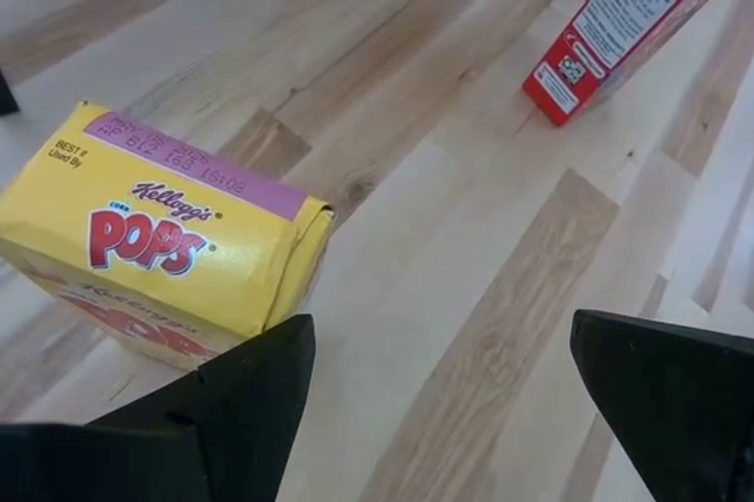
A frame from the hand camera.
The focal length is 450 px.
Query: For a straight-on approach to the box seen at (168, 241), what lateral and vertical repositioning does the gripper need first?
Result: The end effector points straight at the box seen at (168, 241) after shifting 6.3 cm to the left and 2.3 cm up.
